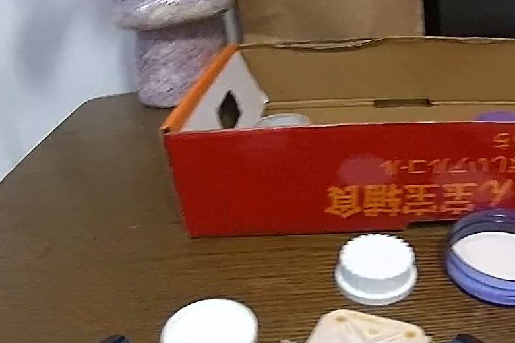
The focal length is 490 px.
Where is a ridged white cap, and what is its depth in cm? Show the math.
Position in the image: (377, 268)
Endpoints: (335, 270), (417, 270)
Span in the image = 417 − 335 = 82 px
True span ≈ 4.1 cm
Distance = focal length × true span / span in the image = 490 × 4.1 / 82 = 24.5 cm
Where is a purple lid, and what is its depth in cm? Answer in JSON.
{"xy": [504, 259], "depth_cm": 24.8}
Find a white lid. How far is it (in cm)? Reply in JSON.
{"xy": [208, 339], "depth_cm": 20.2}
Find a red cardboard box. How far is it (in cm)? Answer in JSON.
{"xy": [426, 179], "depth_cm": 26.4}
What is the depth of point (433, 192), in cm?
26.9
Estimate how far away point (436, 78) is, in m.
0.454
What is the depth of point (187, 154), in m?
0.264
